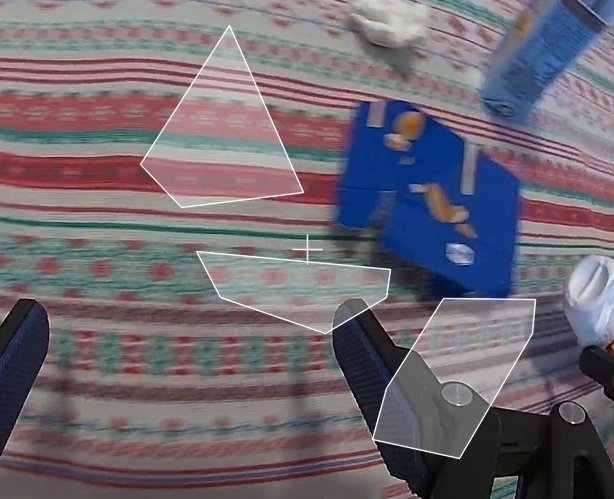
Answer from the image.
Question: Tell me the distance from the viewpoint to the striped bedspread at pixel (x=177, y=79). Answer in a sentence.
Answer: The z-distance from the camera to the striped bedspread at pixel (x=177, y=79) is 16.5 cm.

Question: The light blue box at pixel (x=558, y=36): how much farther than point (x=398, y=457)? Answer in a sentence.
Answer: The depth of the light blue box at pixel (x=558, y=36) exceeds that of point (x=398, y=457) by 9.7 cm.

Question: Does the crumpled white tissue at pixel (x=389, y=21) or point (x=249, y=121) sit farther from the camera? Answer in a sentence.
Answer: Given the crumpled white tissue at pixel (x=389, y=21) and point (x=249, y=121), the farther one from the lens is the crumpled white tissue at pixel (x=389, y=21).

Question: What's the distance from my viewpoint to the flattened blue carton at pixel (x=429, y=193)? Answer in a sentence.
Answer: The distance between the camera and the flattened blue carton at pixel (x=429, y=193) comes out to 18.1 cm.

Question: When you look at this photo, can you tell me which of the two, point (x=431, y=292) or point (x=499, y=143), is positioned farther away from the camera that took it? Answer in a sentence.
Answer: Of the pair point (x=431, y=292) and point (x=499, y=143), the one farther out is point (x=499, y=143).

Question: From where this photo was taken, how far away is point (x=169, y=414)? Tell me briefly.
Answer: The depth of point (x=169, y=414) is 14.3 cm.

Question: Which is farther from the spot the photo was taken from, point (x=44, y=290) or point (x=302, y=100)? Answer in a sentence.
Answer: Between point (x=44, y=290) and point (x=302, y=100), the more distant from the lens is point (x=302, y=100).

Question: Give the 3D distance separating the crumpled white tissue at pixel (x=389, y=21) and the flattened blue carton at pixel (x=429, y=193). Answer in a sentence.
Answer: The direct distance between the crumpled white tissue at pixel (x=389, y=21) and the flattened blue carton at pixel (x=429, y=193) works out to 9.4 cm.

